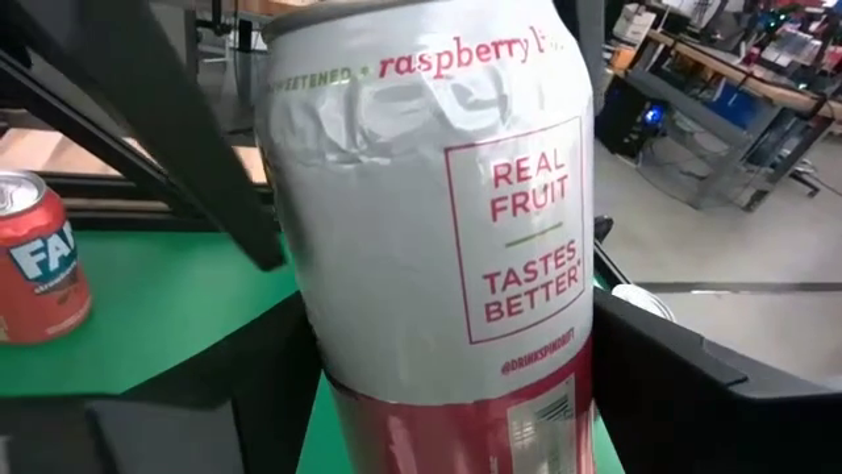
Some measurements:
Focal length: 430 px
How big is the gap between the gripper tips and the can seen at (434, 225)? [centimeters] 5.0 centimeters.
